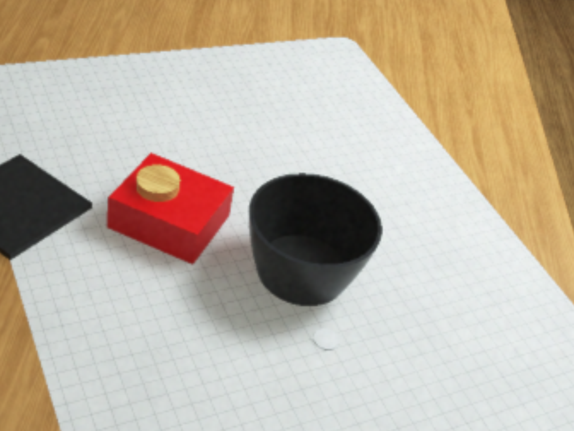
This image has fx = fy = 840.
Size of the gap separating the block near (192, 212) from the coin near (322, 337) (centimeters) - 12 centimeters
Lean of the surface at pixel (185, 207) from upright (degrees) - 90°
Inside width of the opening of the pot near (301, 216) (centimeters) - 10 centimeters
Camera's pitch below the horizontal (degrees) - 42°
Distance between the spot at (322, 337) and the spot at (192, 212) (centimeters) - 15 centimeters
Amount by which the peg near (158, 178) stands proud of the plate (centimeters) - 1 centimeter
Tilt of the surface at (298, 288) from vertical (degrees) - 15°
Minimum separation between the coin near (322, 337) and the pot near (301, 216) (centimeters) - 2 centimeters
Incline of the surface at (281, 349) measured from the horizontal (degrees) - 0°
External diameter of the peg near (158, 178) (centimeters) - 3 centimeters
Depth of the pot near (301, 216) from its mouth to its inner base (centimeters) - 6 centimeters
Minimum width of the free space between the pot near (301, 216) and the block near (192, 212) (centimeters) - 3 centimeters
